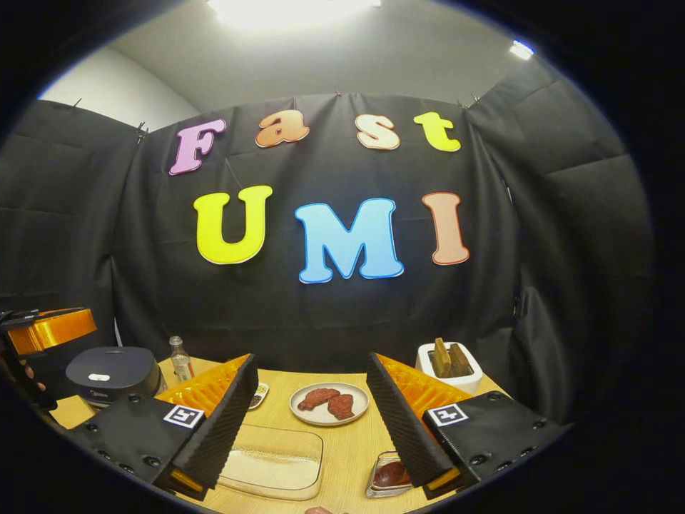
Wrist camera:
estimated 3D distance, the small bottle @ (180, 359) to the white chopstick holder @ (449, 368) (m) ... 0.695
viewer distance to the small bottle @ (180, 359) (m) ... 0.475
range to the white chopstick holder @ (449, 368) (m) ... 0.359
